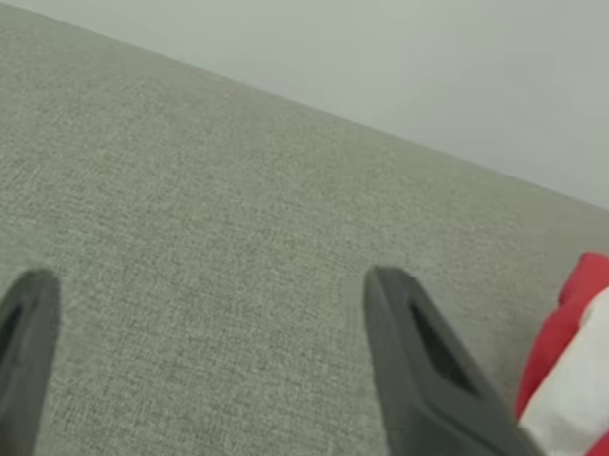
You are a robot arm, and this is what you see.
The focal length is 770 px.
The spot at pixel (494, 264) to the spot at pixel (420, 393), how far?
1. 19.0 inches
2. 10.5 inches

2

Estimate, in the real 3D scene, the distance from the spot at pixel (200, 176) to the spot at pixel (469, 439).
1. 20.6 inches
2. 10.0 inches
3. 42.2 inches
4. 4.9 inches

2

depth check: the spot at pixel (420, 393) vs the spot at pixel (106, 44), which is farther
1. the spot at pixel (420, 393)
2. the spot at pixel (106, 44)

2

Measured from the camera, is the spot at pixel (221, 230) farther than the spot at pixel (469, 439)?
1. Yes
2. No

1

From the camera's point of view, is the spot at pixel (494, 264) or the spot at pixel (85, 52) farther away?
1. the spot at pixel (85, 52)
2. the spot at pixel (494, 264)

1

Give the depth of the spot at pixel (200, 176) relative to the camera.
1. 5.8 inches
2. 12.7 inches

2

